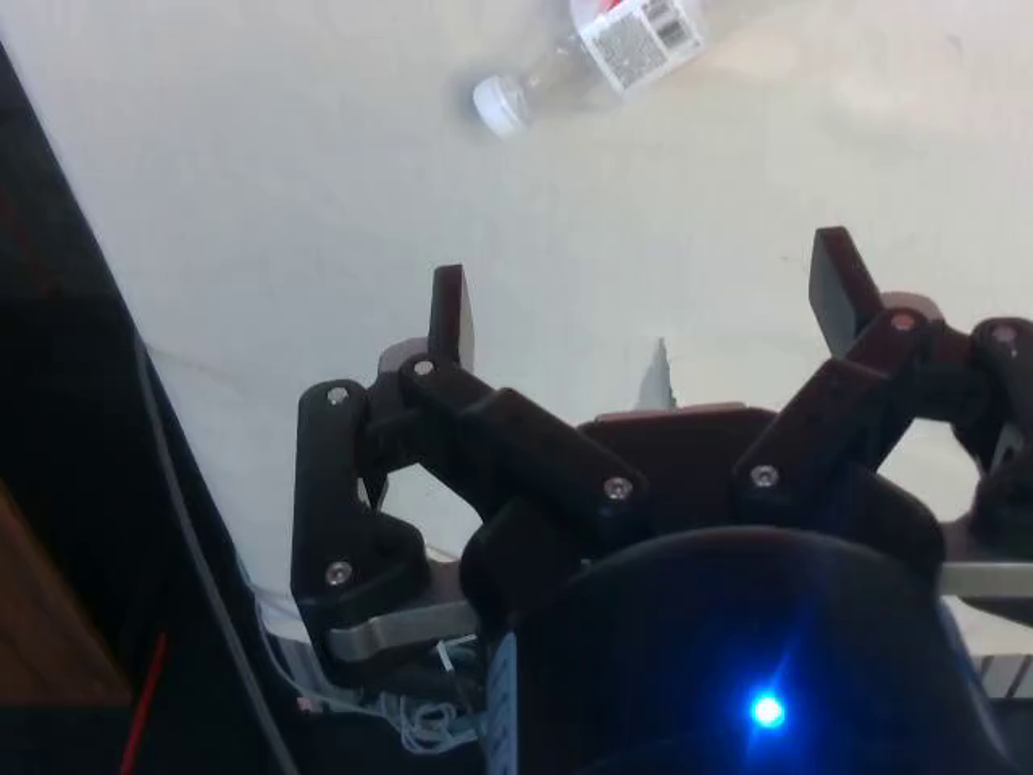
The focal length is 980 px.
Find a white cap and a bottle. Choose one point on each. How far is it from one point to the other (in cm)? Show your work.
White cap: pixel (496, 96), depth: about 52.6 cm
Bottle: pixel (625, 44), depth: about 48.2 cm
Gap in the image plane: about 6.5 cm
Depth gap = 52.6 - 48.2 = 4.4 cm
Total distance = sqrt(gap in the image plane^2 + depth gap^2) = sqrt(6.5^2 + 4.4^2) = 7.8 cm
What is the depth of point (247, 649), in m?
1.05
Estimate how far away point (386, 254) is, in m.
0.65
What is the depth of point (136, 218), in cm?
63.7
